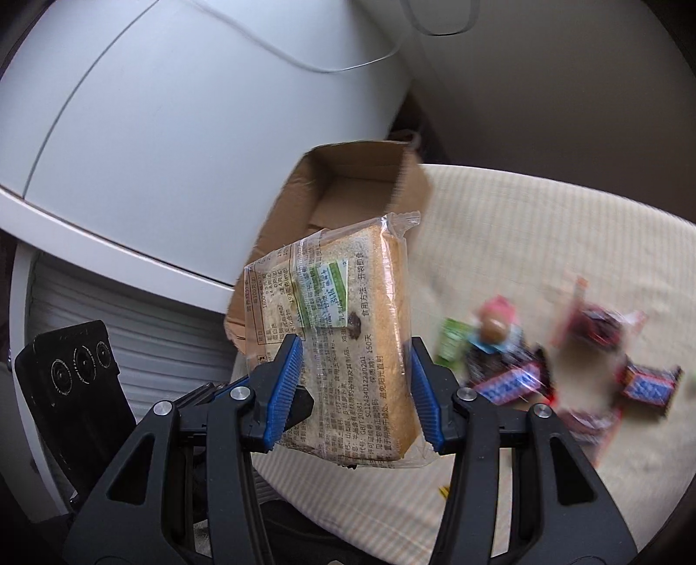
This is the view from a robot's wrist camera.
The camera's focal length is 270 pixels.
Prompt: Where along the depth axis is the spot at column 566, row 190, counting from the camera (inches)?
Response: I'd estimate 6.9 in.

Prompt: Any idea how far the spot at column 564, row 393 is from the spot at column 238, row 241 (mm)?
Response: Straight line: 422 mm.

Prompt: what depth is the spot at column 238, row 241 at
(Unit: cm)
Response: That's 36.9 cm.

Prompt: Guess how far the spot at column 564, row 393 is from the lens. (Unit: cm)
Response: It's about 13.8 cm away.

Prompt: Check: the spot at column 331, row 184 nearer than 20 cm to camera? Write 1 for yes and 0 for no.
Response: 0

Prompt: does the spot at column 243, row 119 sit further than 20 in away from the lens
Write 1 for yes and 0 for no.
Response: 0

